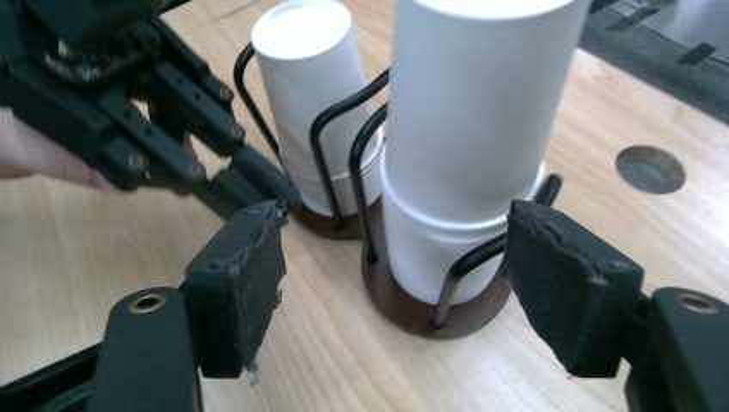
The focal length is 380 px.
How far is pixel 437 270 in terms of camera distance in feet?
0.67

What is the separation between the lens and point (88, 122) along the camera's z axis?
0.463ft

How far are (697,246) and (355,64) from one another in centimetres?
27.0

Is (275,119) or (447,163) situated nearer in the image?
(447,163)

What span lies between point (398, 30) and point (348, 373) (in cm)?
20.9

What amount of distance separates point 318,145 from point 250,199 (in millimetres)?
49

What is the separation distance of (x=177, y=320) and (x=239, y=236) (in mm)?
21

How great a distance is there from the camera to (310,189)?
266 mm

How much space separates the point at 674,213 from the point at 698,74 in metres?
1.31

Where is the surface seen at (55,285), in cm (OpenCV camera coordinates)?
(-25.3, 6.6, 30.5)

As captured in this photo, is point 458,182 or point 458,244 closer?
point 458,182

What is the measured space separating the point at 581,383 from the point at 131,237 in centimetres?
35.7

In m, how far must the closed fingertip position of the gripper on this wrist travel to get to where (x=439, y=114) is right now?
0.04

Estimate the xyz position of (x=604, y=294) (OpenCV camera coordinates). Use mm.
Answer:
(42, 16, 65)

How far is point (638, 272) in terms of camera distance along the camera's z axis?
64mm

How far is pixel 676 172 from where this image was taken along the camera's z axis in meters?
0.30

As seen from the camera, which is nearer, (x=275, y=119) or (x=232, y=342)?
(x=232, y=342)

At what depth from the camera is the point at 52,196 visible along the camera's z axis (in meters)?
0.36

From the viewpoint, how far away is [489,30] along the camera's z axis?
99mm

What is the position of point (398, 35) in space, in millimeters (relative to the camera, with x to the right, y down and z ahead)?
(11, -56, 123)

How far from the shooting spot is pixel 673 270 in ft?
0.84

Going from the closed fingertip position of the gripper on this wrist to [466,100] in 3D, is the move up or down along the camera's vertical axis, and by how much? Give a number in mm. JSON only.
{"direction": "up", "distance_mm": 40}

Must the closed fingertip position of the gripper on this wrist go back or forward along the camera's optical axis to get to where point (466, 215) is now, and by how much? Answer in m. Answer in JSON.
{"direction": "forward", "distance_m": 0.048}

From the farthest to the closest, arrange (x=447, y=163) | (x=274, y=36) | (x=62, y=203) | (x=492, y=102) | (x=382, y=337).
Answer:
(x=62, y=203) → (x=382, y=337) → (x=274, y=36) → (x=447, y=163) → (x=492, y=102)

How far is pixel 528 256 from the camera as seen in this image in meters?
0.09

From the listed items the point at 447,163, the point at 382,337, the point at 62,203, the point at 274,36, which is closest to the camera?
the point at 447,163

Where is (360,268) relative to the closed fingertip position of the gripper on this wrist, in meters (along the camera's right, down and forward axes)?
(-0.011, 0.041, 0.170)
